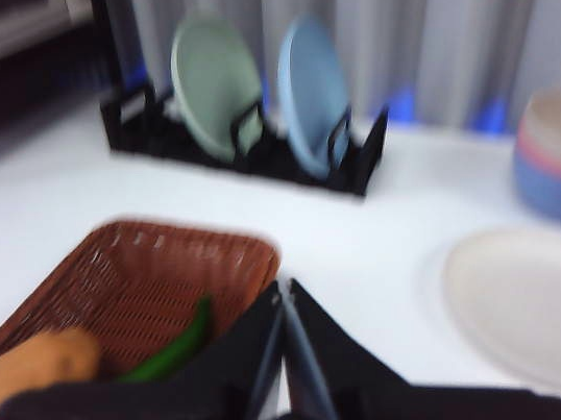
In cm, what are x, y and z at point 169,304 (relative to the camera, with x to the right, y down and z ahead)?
(-10.8, 9.2, 46.0)

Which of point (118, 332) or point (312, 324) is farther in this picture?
point (118, 332)

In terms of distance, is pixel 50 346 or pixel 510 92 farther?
pixel 510 92

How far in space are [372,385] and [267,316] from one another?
0.111 feet

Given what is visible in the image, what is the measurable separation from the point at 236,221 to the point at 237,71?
0.262 m

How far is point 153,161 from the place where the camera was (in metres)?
0.721

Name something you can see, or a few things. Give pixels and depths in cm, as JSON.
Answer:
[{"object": "potato", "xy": [31, 365], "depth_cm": 32.5}, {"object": "green cucumber", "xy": [173, 347], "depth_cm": 38.2}, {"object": "basket", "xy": [142, 277], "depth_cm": 49.2}]

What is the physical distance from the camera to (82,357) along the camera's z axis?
1.151ft

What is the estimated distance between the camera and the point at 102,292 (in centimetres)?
46.4

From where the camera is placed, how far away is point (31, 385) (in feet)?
1.048

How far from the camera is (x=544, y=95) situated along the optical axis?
581mm

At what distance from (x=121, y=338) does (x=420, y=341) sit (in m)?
0.273

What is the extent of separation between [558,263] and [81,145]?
0.691 meters

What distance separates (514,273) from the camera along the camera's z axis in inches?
19.54

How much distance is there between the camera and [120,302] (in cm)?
46.5

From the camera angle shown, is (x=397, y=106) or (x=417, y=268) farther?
(x=397, y=106)

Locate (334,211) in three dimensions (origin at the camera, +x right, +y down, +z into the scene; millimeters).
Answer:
(70, 1, 608)

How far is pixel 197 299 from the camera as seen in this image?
18.16 inches
